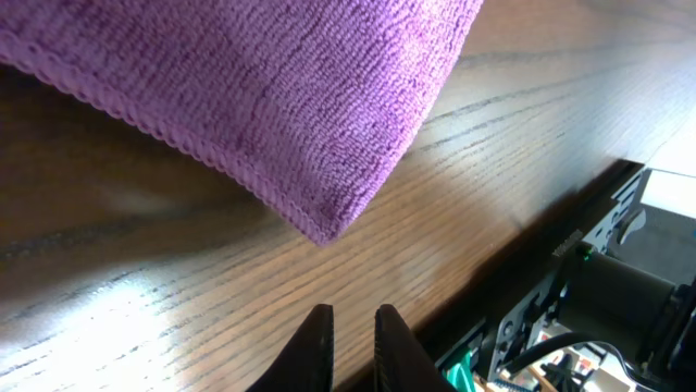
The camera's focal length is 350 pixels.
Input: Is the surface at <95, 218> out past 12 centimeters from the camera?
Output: No
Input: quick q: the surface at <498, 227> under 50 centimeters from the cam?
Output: Yes
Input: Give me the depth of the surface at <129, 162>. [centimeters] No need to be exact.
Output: It's about 8 centimeters away.
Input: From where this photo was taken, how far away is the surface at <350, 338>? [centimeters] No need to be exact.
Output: Approximately 16 centimeters.
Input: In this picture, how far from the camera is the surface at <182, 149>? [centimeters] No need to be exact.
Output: About 8 centimeters.
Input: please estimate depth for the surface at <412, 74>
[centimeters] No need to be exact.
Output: Roughly 10 centimeters.
